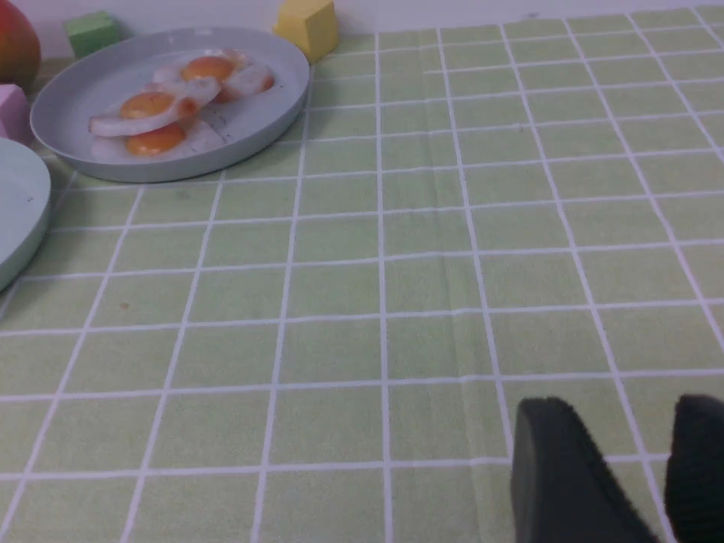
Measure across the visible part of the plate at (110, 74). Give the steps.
True size ≈ 18.2 cm
Edges: (32, 130), (309, 81)
Apparent size = √((309 − 32)² + (130 − 81)²) = 281 px
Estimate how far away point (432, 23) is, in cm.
53.7
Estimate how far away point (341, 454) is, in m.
0.269
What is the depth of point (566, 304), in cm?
31.5
